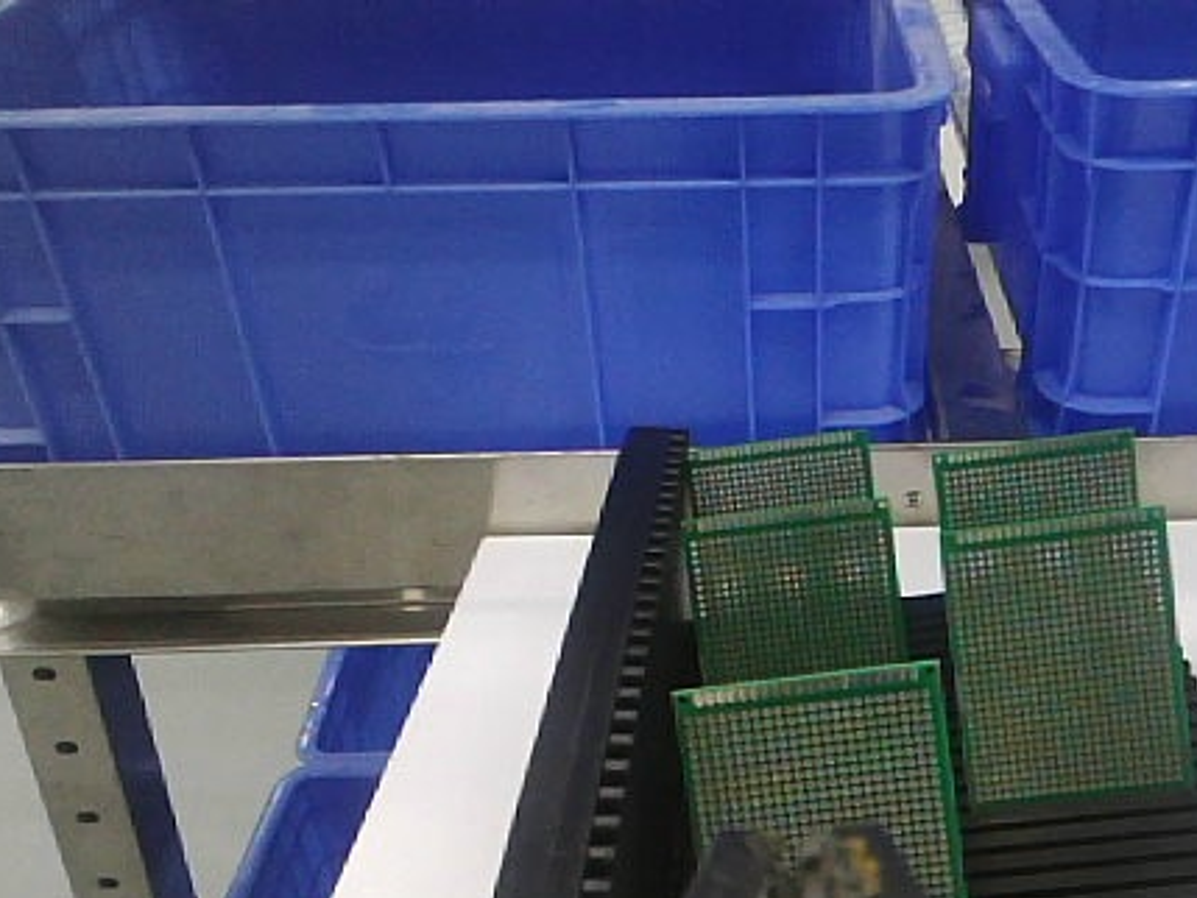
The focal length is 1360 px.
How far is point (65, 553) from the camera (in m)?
0.599
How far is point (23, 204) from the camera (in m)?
0.515
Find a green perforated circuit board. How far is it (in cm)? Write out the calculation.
Position in the image: (793, 759)
Edges: (695, 826), (953, 796)
Apparent size = √((953 - 695)² + (826 - 796)²) = 260 px
Real size ≈ 5.8 cm
Depth = focal length × real size / apparent size = 1360 × 5.8 / 260 = 30.3 cm
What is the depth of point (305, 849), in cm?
98.8
